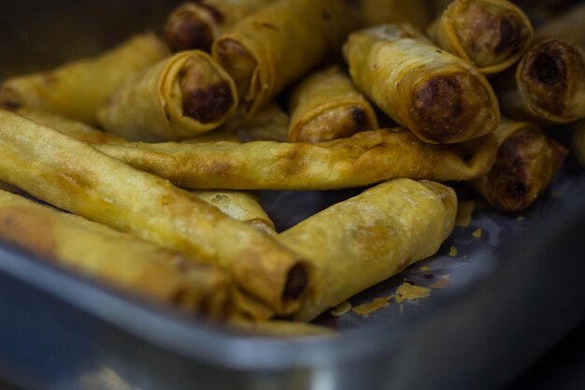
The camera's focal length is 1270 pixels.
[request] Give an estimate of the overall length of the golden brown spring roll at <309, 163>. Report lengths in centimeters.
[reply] Approx. 11.0 cm
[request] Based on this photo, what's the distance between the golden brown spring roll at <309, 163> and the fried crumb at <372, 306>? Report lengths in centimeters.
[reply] Approx. 4.6 cm
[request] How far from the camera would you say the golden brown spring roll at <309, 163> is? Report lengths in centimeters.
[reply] Approx. 35.3 cm
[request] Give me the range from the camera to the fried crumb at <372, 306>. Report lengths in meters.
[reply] Approx. 0.332 m
